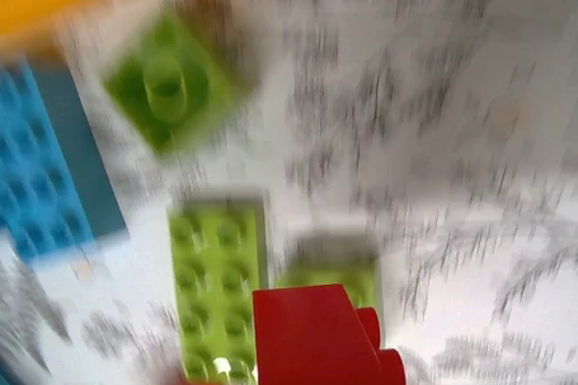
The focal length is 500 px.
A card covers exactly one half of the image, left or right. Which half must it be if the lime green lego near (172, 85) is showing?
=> right
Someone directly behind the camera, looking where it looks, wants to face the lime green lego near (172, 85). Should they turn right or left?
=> left
